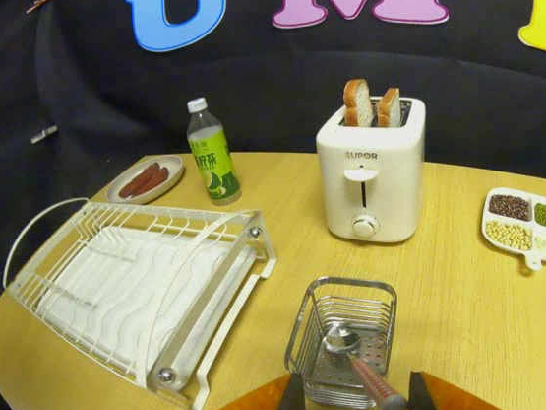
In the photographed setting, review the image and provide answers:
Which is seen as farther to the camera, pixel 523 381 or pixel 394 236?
pixel 394 236

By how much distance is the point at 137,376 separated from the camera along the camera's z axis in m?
0.20

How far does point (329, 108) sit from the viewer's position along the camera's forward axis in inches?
26.35

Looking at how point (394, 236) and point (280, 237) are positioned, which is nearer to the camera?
point (394, 236)

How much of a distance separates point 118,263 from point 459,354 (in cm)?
49.5

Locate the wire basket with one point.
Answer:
[342, 355]

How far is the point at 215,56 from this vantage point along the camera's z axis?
67.7cm

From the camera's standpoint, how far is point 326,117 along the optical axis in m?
0.69

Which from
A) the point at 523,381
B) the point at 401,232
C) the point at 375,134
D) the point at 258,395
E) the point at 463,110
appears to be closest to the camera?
the point at 258,395

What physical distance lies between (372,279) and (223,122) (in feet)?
1.97

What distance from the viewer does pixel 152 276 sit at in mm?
424

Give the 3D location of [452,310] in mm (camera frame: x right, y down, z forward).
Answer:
(183, 124, 279)

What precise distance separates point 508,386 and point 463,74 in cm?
62.0

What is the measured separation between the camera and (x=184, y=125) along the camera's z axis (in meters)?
0.83

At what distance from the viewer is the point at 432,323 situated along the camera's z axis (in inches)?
10.75

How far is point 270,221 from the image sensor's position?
0.49 m

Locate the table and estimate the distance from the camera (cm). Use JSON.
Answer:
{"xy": [510, 330], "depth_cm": 23.3}

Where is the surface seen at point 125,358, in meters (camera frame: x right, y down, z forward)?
(-0.186, 0.186, 0.307)

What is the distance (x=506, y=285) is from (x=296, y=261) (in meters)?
0.26
